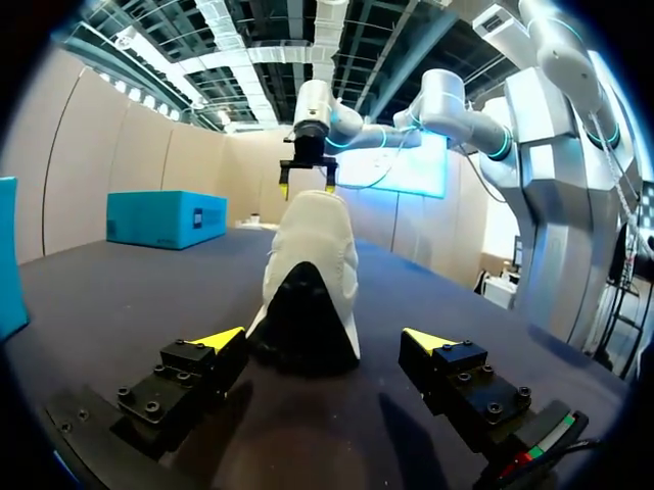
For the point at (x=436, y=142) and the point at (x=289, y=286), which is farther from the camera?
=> Depth comparison of the point at (x=436, y=142) and the point at (x=289, y=286): the farther is the point at (x=436, y=142).
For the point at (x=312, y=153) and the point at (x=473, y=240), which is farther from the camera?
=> Depth comparison of the point at (x=312, y=153) and the point at (x=473, y=240): the farther is the point at (x=473, y=240).
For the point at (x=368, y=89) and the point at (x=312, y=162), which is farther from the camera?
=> Depth comparison of the point at (x=368, y=89) and the point at (x=312, y=162): the farther is the point at (x=368, y=89).
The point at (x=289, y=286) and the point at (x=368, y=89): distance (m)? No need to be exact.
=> The real-world distance between the point at (x=289, y=286) and the point at (x=368, y=89) is approximately 5.4 m.
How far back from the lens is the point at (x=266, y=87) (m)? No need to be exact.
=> The distance from the camera to the point at (x=266, y=87) comes out to 3.6 m.
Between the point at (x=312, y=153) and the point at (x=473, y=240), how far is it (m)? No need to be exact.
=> The distance from the point at (x=473, y=240) to the point at (x=312, y=153) is 2.8 m.
